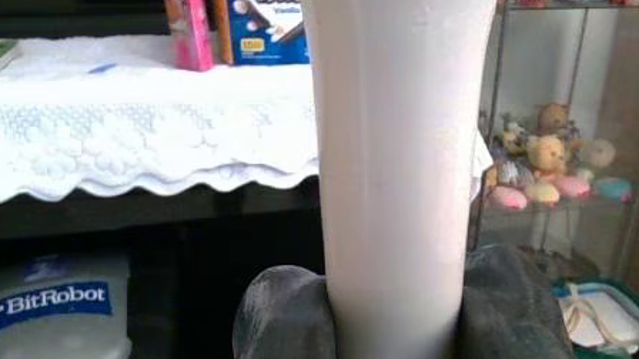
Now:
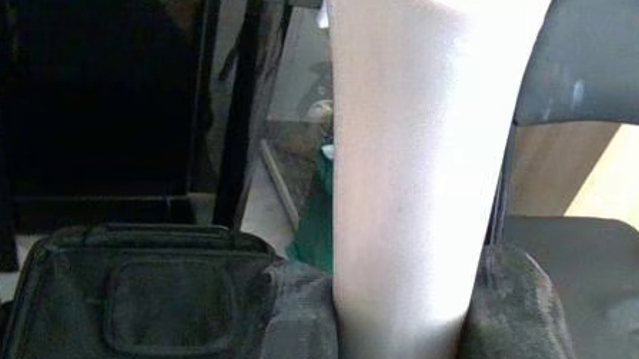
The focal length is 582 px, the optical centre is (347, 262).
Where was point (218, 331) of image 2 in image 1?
out of view
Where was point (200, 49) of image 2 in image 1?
hidden
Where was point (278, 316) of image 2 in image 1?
on the gripper
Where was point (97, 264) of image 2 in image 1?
out of view
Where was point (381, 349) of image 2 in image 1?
moved
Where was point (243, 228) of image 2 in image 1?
out of view
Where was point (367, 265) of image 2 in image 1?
moved
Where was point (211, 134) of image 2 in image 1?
hidden
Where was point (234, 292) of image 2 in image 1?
out of view
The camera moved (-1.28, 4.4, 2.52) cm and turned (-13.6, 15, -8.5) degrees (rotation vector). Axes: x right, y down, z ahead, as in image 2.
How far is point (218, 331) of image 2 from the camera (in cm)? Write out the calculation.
In image 1: out of view, so can't triangulate
Estimated depth: about 77.4 cm
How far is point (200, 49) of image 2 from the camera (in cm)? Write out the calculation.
In image 1: hidden, so can't triangulate
Estimated depth: about 95.6 cm
